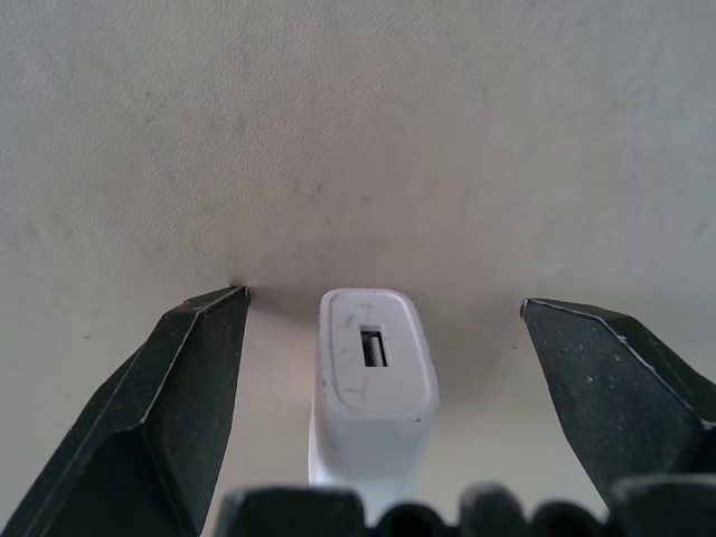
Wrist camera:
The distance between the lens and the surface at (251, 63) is 0.08 m.
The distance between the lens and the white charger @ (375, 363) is 0.09 m.
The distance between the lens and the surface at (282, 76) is 0.08 m.
